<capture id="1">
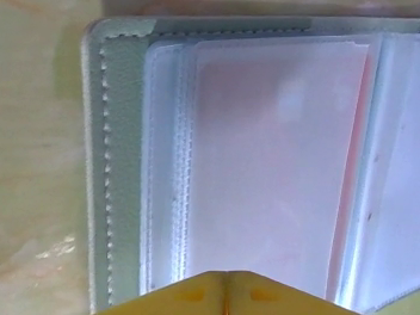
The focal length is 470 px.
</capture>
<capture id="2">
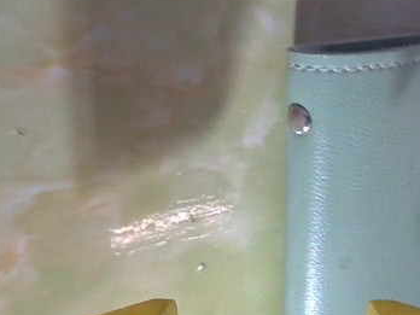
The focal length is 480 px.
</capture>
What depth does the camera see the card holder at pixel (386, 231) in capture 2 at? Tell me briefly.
125mm.
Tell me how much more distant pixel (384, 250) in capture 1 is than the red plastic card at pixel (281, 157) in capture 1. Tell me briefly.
Close to 39mm.
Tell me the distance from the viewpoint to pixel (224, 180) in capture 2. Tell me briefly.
About 117mm from the camera.
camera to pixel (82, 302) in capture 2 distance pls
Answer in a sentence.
Pixel (82, 302) in capture 2 sits about 107mm away.
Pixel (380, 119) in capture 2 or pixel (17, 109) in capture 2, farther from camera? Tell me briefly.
Pixel (380, 119) in capture 2, I'd say.
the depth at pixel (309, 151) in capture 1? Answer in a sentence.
It's about 123mm away.
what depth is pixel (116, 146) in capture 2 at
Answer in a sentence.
It's roughly 101mm from the lens.
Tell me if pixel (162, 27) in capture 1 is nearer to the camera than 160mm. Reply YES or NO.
YES.
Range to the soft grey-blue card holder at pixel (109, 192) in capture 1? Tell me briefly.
Depth: 105mm.
